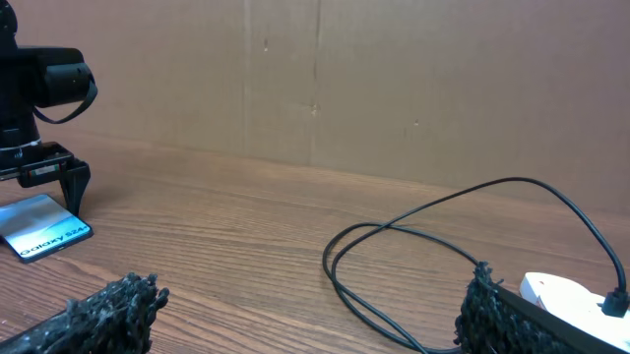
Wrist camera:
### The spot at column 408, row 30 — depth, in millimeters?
528 mm.

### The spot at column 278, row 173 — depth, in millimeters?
624 mm.

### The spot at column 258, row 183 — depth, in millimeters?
580 mm.

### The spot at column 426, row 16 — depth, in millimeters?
513 mm.

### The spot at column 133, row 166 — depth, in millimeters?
621 mm.

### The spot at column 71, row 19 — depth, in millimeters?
689 mm.

